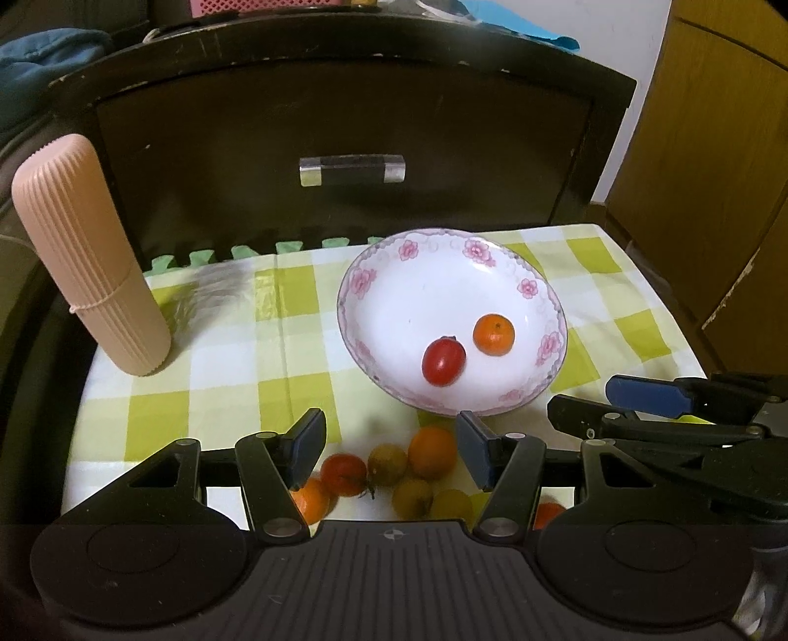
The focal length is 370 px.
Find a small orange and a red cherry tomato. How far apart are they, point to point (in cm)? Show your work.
Small orange: pixel (494, 335), depth: about 26.8 cm
Red cherry tomato: pixel (443, 360), depth: about 24.8 cm
Difference in the image plane: about 4.4 cm
Depth difference = 26.8 - 24.8 = 2.0 cm
Distance = sqrt(difference in the image plane^2 + depth difference^2) = sqrt(4.4^2 + 2.0^2) = 4.8 cm
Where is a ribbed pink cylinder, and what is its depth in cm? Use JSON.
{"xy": [89, 257], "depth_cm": 15.0}
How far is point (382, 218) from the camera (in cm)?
34.5
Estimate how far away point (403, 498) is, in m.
0.20
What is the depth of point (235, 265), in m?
0.32
